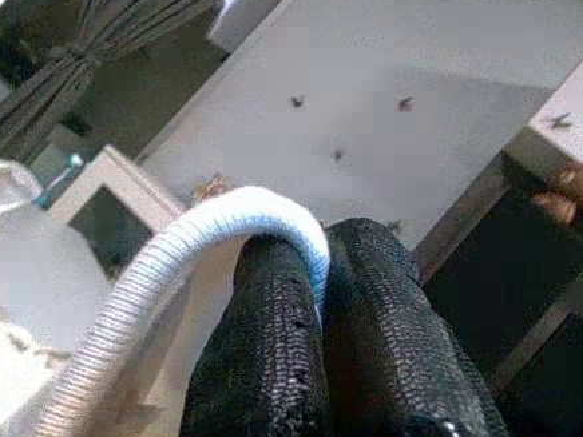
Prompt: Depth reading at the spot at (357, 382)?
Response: Close to 2.5 inches.

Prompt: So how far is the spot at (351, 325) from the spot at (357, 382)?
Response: Close to 0.3 inches.

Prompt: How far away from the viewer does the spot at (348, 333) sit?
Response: 2.7 inches, roughly.

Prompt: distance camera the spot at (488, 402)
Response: I'd say 2.5 inches.

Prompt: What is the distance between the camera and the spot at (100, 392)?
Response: The depth is 3.0 inches.

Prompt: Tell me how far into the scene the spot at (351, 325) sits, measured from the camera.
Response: Looks like 2.7 inches.

